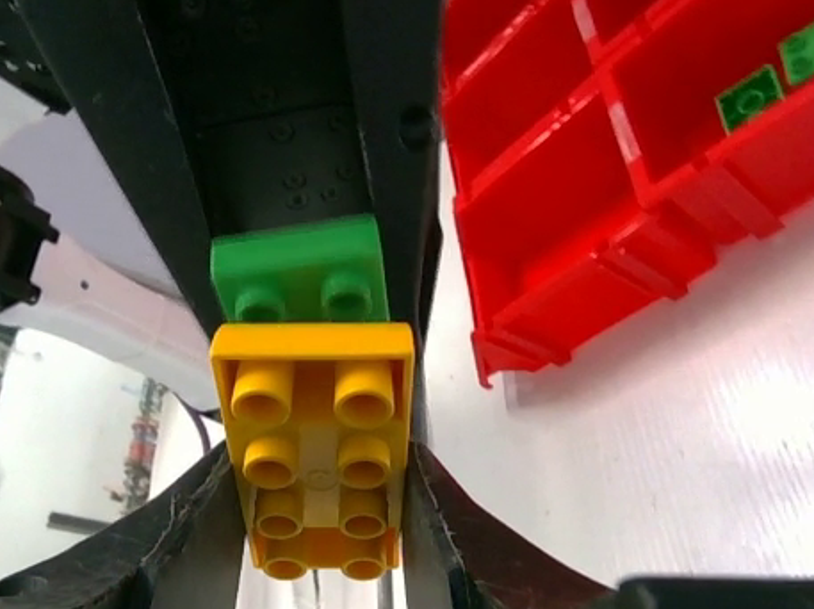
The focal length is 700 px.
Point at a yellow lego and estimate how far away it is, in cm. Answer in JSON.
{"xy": [312, 392], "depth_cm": 11.4}
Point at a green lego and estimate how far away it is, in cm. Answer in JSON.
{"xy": [309, 273], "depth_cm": 12.7}
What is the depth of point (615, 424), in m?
0.434
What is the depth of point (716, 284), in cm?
40.4
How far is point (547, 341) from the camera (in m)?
0.460
